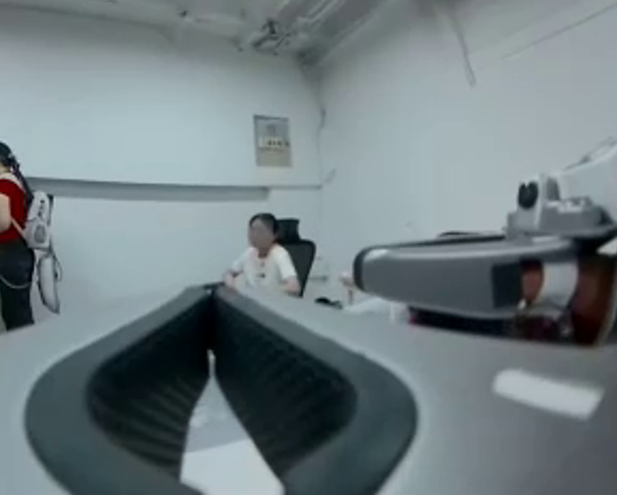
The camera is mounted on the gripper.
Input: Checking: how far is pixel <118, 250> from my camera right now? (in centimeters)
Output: 239.8 cm, roughly.
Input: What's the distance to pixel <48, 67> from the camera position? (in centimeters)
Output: Depth: 173.6 cm.
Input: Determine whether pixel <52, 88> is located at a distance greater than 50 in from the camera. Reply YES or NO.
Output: YES
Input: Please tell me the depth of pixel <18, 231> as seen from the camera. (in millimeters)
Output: Roughly 1414 mm.
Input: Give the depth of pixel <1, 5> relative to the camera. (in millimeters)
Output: Close to 1324 mm.
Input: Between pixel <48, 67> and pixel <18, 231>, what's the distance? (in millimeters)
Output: About 1497 mm, straight-line.
